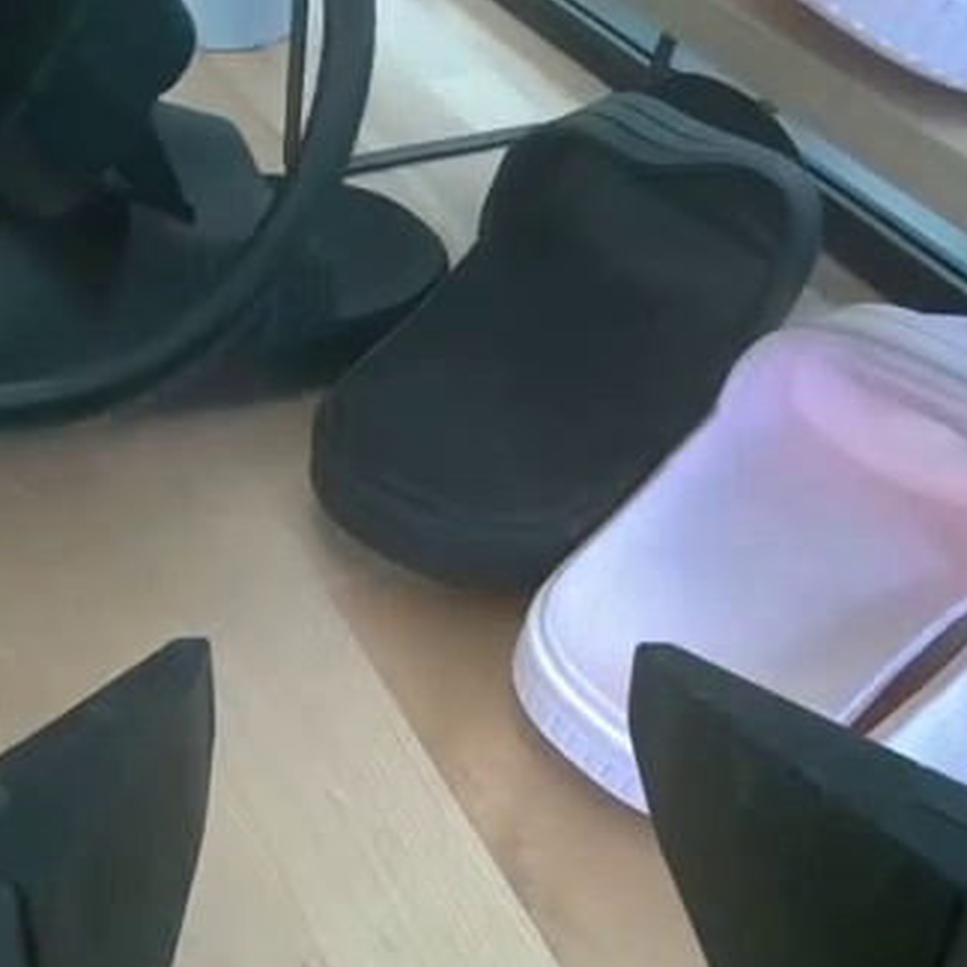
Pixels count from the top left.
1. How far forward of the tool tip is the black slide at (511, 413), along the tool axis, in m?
About 0.199 m
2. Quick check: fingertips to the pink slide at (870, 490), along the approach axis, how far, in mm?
About 186 mm
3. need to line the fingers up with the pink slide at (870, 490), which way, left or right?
Right
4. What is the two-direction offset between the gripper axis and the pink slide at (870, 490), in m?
0.152 m to the right, 0.038 m down
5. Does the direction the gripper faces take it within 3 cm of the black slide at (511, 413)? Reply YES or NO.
NO
